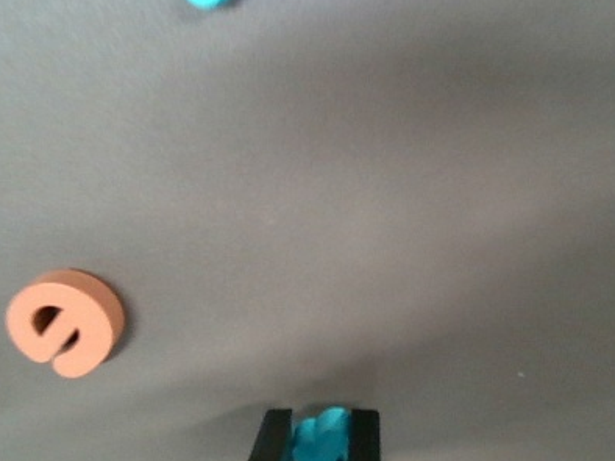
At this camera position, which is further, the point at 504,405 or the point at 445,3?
the point at 504,405

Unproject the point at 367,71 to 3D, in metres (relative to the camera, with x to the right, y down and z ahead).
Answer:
(0.013, -0.035, 0.131)

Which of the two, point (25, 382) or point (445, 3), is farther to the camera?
point (25, 382)

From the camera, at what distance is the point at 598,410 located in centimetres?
15.8

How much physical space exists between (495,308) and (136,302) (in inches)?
3.58

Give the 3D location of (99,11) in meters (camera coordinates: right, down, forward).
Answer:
(-0.044, -0.047, 0.133)

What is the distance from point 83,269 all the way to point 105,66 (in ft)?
0.17

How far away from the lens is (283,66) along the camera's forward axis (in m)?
0.13

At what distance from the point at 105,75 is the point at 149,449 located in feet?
0.34

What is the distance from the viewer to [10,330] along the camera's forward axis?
0.15 meters

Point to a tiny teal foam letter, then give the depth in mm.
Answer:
(323,452), 158 mm

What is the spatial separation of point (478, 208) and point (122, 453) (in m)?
0.12

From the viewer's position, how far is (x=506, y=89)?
13.0 centimetres

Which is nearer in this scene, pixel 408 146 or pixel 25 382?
pixel 408 146

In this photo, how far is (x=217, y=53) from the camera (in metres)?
0.13

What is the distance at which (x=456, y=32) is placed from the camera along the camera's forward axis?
0.416 feet

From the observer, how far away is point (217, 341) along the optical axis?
0.16 meters

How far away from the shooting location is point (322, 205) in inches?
5.66
